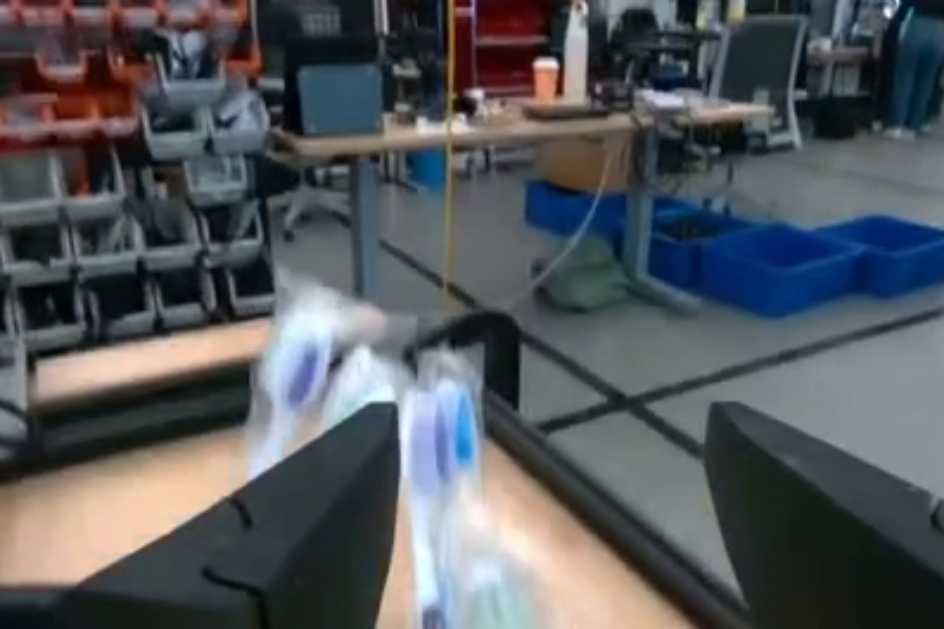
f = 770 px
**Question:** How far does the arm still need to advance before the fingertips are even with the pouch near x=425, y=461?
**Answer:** 11.1 cm

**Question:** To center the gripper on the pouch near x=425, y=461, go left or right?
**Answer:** left

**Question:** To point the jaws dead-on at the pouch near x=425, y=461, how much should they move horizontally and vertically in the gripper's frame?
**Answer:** left: 2.7 cm / down: 7.6 cm

